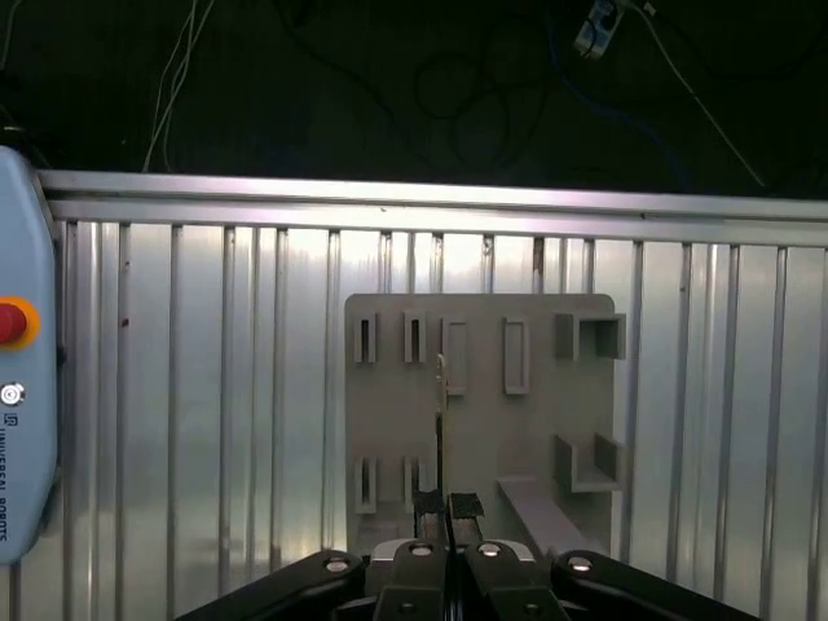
In reality, the small grey holder block at column 585, row 468 is 1.9 inches wide.
The camera is separated from the small grey holder block at column 585, row 468 by 15.4 inches.
